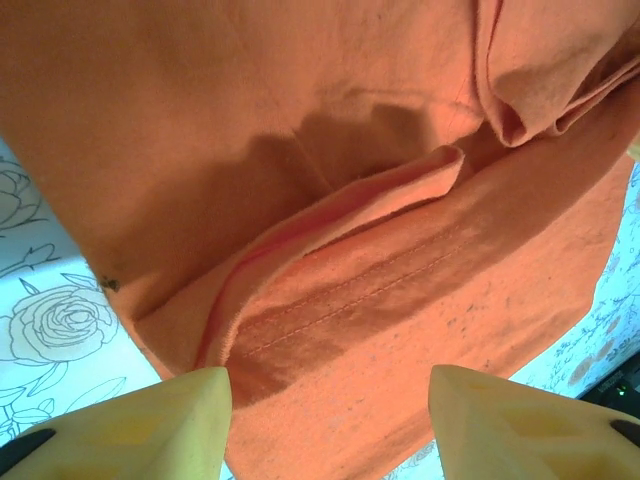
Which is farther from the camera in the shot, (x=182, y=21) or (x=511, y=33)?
(x=511, y=33)

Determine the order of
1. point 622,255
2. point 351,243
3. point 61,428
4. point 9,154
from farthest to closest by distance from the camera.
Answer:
point 622,255
point 351,243
point 9,154
point 61,428

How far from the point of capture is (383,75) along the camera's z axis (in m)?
0.128

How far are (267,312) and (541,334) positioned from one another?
0.735 feet

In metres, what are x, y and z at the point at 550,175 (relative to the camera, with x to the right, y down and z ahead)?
(0.096, -0.027, 0.163)

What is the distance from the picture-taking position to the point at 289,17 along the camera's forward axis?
0.348 ft

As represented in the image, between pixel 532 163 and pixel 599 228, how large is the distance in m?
0.122

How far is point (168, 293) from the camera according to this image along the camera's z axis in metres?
0.120

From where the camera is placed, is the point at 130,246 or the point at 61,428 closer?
the point at 61,428

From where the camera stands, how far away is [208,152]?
0.362 feet

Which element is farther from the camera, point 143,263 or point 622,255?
point 622,255

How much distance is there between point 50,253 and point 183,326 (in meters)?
0.039

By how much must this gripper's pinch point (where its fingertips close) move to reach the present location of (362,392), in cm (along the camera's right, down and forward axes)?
(1.7, 3.9, 9.3)

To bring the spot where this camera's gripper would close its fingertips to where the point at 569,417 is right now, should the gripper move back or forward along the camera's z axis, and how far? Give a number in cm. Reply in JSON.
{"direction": "back", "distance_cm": 2.8}

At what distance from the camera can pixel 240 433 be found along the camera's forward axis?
0.151 m

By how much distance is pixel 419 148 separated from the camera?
147mm

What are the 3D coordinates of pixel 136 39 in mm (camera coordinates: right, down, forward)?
(-44, -47, 91)

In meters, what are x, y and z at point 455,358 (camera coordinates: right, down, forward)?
(0.075, 0.067, 0.220)

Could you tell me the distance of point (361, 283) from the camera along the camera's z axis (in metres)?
0.146

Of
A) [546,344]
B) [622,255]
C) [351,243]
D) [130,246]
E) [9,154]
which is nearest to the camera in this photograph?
[9,154]

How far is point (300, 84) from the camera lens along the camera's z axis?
0.379 ft

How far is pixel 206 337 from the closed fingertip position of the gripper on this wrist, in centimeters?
3.5

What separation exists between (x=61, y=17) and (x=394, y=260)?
120 millimetres

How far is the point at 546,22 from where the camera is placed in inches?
5.64

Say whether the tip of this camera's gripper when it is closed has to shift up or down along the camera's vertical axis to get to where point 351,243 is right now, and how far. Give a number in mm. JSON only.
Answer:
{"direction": "up", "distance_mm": 33}

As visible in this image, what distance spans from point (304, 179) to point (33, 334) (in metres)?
0.090

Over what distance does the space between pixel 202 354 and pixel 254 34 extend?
87 mm
